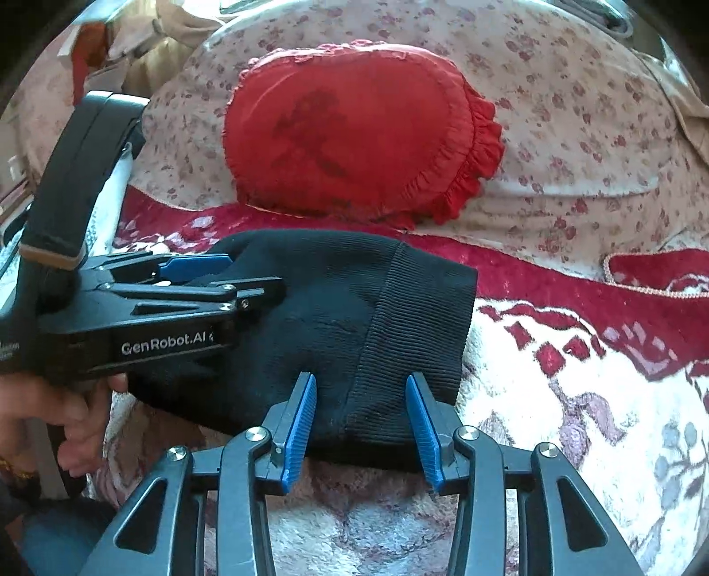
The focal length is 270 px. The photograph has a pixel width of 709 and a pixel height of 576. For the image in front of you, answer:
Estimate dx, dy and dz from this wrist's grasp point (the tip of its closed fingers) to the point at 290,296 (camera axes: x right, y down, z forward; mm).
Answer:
(-39, -47, 24)

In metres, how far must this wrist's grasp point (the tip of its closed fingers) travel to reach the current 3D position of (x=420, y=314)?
0.049

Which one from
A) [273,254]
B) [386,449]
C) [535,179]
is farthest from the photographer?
[535,179]

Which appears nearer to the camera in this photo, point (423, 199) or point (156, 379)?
point (156, 379)

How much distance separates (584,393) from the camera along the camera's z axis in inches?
5.19

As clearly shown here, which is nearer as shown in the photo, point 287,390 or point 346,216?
point 287,390

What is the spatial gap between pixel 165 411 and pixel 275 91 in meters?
0.399

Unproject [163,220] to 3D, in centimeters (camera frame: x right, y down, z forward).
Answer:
(-35.2, -17.1, 38.8)

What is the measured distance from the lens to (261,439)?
74mm

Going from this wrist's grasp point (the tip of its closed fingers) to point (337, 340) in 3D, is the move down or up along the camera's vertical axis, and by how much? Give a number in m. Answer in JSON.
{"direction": "up", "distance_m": 0.024}

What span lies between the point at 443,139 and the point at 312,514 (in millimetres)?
374

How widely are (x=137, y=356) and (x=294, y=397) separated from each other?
0.062 meters

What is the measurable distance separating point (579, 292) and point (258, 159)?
438 mm

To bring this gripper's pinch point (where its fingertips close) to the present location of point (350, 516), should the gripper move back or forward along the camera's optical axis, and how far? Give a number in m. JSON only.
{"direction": "back", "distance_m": 0.025}

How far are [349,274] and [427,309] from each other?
0.048 m

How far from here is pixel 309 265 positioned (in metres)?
0.162

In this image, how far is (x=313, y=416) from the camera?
0.381ft

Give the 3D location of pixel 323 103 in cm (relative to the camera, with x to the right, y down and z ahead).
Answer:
(-4.2, -26.8, 27.0)

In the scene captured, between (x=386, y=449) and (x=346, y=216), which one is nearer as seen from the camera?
(x=386, y=449)

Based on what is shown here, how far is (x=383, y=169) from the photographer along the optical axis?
30.4 cm

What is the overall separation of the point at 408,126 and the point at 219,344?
31.4 centimetres

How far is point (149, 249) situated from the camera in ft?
0.957

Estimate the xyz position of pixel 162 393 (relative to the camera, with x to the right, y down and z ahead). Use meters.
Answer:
(-0.117, 0.048, 0.130)

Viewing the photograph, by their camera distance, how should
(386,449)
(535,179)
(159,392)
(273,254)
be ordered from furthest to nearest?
1. (535,179)
2. (273,254)
3. (159,392)
4. (386,449)

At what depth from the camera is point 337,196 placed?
0.336 m

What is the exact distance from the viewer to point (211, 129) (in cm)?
45.0

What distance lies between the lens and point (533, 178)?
31.3cm
